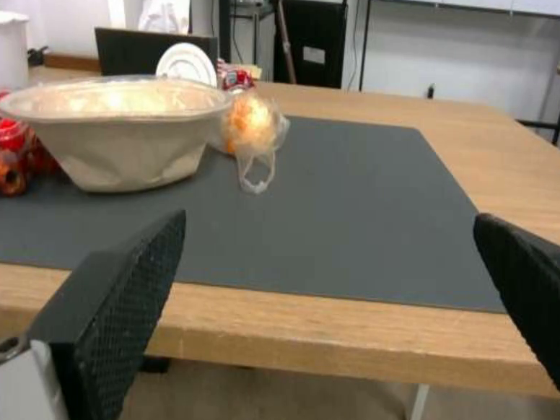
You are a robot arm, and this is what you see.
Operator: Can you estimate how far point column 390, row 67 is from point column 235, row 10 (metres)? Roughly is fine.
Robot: The distance is about 1.6m.
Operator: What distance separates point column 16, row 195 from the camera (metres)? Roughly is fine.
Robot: Looks like 0.3m.
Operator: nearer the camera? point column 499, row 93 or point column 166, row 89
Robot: Point column 166, row 89, by the look of it.
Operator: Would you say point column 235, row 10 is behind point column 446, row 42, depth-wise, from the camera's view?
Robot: No
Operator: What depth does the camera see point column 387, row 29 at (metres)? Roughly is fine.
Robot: Around 2.7m.
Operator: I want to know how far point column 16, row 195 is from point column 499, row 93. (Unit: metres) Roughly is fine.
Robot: Estimated: 3.3m.
